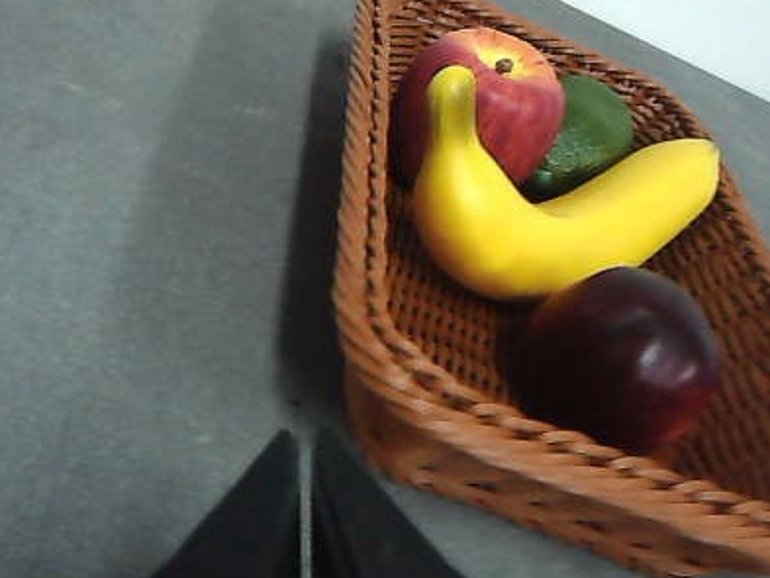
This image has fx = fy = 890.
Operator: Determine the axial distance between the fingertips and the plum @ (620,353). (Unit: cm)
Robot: 14.8
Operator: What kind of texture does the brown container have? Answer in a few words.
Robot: A woven texture
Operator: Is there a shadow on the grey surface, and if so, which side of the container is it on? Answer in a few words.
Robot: Yes, on the left side
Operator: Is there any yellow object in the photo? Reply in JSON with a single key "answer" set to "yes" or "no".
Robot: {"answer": "yes"}
